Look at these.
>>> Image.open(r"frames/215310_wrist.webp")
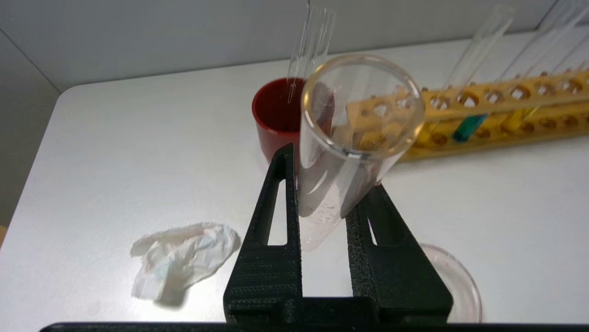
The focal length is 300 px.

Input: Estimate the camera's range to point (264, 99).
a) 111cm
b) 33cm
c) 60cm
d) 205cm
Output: b
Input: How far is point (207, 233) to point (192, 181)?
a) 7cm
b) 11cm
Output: a
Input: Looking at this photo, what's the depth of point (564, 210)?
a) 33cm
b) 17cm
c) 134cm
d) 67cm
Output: a
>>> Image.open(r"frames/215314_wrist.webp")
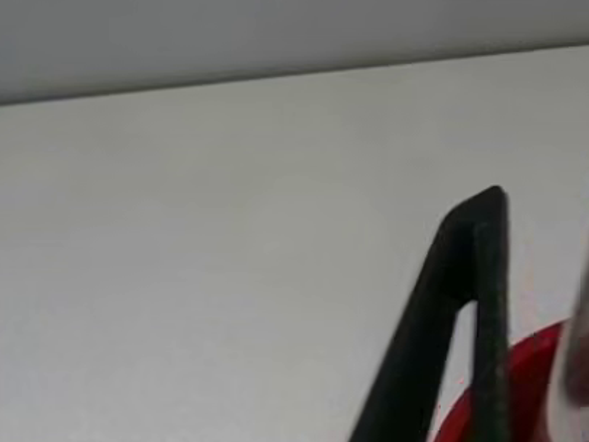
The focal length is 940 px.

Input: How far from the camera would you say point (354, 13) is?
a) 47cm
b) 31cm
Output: b
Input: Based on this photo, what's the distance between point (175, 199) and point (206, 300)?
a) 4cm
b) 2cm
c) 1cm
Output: a
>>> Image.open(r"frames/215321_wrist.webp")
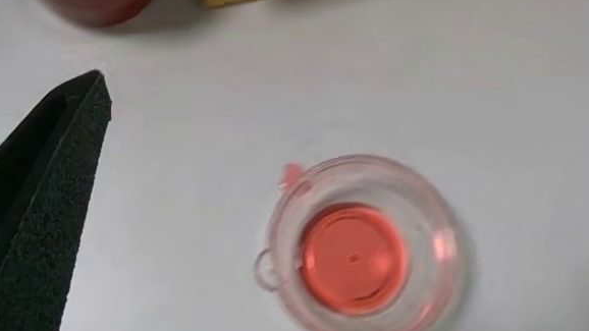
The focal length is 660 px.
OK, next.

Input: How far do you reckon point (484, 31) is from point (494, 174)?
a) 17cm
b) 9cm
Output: b
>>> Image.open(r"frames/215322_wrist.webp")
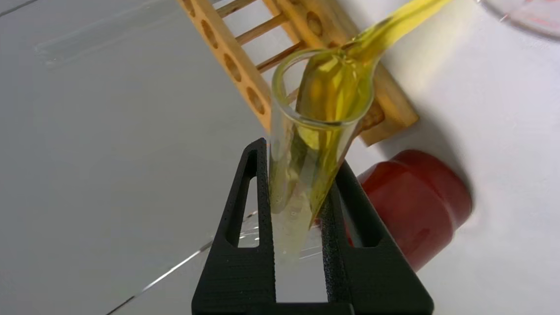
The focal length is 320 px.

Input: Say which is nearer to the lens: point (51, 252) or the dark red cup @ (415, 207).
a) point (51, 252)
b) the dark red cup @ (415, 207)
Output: b
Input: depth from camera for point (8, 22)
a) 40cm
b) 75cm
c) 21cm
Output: a
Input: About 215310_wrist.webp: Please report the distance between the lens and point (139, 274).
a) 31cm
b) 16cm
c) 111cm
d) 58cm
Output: a
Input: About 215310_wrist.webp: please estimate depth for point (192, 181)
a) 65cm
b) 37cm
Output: b
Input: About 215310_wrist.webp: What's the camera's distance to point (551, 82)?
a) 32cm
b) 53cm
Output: a
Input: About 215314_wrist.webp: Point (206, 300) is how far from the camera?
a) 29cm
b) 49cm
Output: a
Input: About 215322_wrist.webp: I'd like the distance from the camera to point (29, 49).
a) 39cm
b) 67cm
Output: a
